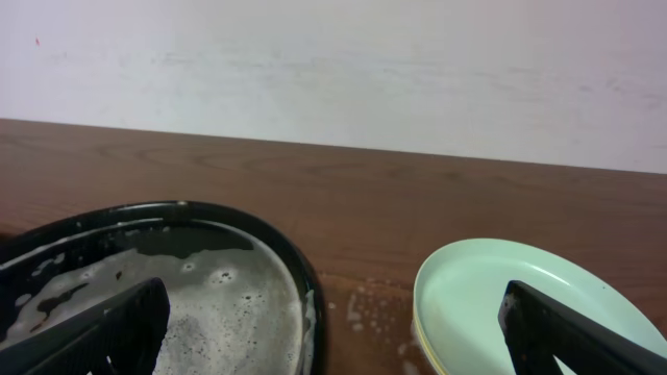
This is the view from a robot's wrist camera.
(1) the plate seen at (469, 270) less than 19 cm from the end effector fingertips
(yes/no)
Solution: No
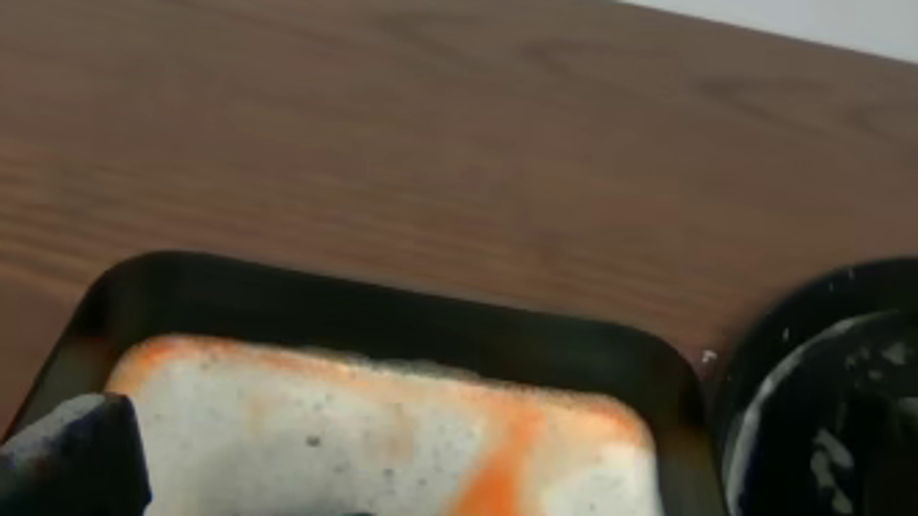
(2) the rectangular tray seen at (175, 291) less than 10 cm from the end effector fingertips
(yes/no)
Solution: No
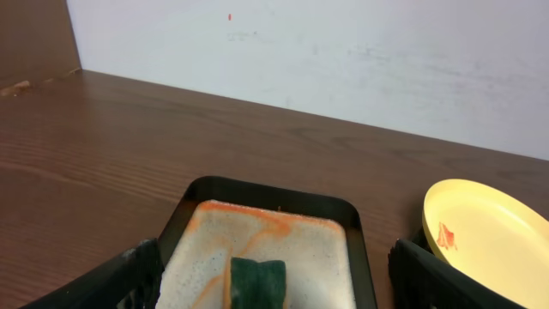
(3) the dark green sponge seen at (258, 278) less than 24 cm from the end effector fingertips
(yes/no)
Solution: Yes
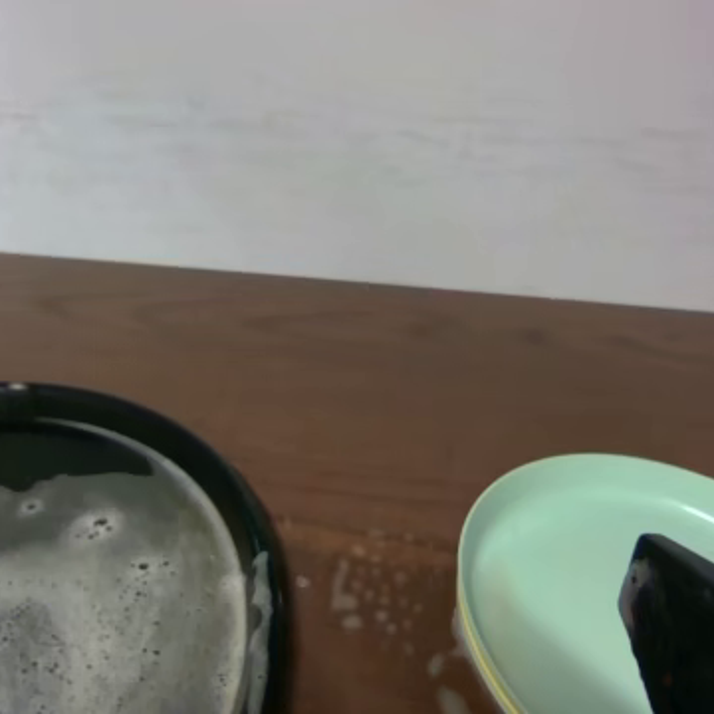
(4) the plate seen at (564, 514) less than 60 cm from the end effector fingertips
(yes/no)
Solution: Yes
